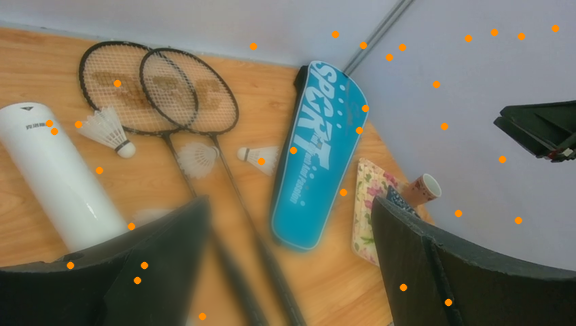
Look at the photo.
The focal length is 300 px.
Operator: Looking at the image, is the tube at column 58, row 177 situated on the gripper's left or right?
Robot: Easy: left.
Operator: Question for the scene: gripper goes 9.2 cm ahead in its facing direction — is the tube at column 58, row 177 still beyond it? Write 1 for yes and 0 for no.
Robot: 1
